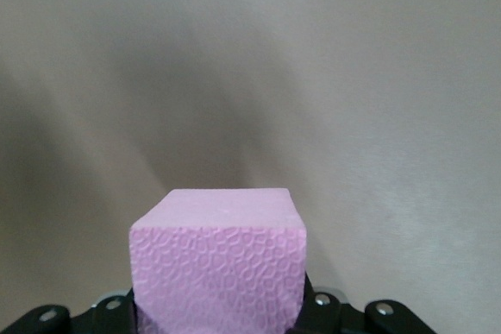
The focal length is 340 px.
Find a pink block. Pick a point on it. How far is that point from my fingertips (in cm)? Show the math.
Where the fingertips would meet: at (227, 266), depth: about 16.4 cm
Pink block: at (217, 255), depth: about 10.8 cm
Forward = object depth - fingertip depth = 10.8 - 16.4 = -5.6 cm
Right of the fingertips: about 0.1 cm
Down from the fingertips: about -2.4 cm
Distance = sqrt(forward^2 + right^2 + down^2) = sqrt((-5.6)^2 + 0.1^2 + (-2.4)^2) = 6.1 cm
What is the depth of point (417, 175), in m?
0.235
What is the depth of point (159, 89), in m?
0.261
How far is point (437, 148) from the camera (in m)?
0.232
